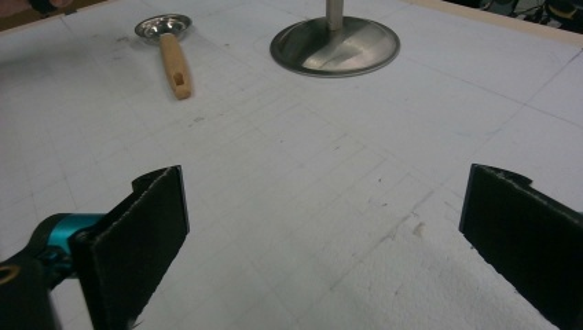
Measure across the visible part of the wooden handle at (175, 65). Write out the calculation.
Physical span ~ 2.2 cm
Opposite edges: (165, 68), (186, 63)
Span in pixels = sqrt((186 - 165)**2 + (68 - 63)**2) = 22 px
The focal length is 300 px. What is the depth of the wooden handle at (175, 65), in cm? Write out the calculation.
Distance from the camera = focal length * physical span / span in pixels = 300 * 2.2 / 22 = 30.0 cm
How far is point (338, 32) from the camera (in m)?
0.335
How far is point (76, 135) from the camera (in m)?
0.269
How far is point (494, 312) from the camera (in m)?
0.144
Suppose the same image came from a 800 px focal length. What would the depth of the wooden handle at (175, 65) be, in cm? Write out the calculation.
Distance from the camera = focal length * physical span / span in pixels = 800 * 2.2 / 22 = 80.0 cm
